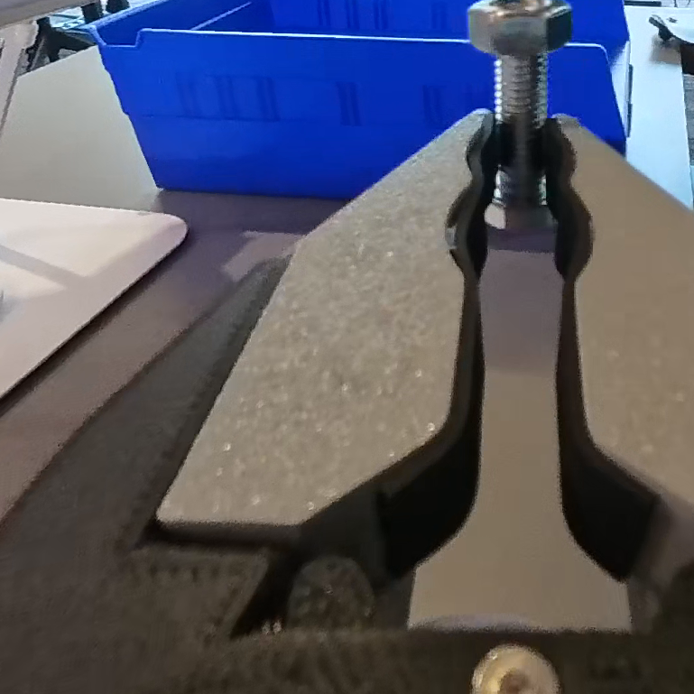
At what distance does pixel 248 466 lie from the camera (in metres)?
0.077

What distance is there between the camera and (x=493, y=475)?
259 millimetres

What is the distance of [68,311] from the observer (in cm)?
37.1

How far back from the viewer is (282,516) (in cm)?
7.3

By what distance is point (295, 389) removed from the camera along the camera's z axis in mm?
83

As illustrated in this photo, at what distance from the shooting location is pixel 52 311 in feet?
1.224

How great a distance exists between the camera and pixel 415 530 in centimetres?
7.7

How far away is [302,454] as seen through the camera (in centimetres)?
7.7
